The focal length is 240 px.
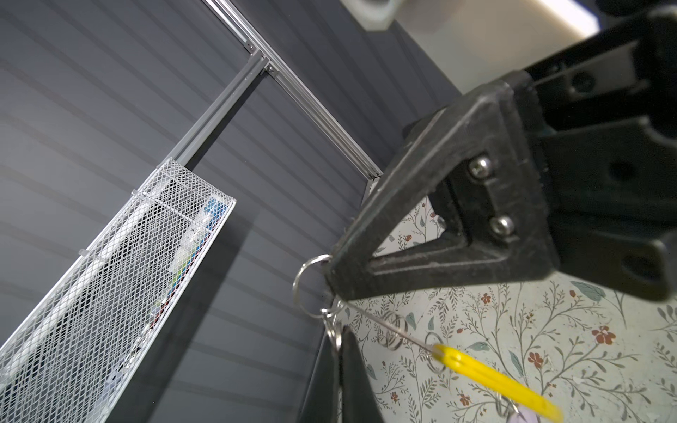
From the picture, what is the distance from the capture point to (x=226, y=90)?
0.515 m

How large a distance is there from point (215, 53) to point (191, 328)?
538mm

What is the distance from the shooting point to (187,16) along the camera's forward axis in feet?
1.652

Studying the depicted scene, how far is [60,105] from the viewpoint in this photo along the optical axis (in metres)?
0.355

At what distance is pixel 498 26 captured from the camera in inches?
3.28

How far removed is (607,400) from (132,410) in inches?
24.08

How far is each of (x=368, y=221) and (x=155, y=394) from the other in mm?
497

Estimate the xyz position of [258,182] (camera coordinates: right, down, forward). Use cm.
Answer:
(-18.7, -6.3, 55.6)

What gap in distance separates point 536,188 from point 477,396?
369 millimetres

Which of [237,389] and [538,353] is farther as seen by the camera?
[237,389]

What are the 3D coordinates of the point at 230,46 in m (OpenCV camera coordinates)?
(-0.256, -0.365, 0.560)

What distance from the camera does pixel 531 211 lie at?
79mm

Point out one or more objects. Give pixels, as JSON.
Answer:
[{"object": "fine wire", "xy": [388, 326]}, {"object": "wider ring", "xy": [306, 286]}, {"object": "yellow tag", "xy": [487, 381]}]

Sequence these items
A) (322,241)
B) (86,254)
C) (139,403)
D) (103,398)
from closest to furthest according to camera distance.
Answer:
(103,398) → (86,254) → (139,403) → (322,241)

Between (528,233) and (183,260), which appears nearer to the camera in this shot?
(528,233)

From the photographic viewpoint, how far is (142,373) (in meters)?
0.369

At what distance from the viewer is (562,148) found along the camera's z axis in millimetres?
73

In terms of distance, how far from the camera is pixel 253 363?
0.483 metres
